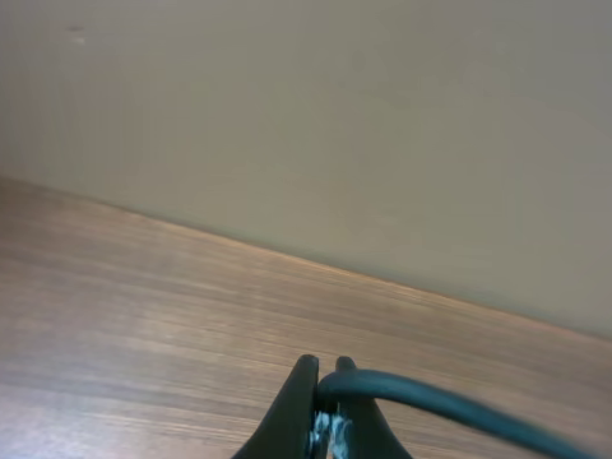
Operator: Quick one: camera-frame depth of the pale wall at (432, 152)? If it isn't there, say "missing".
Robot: approximately 489 millimetres
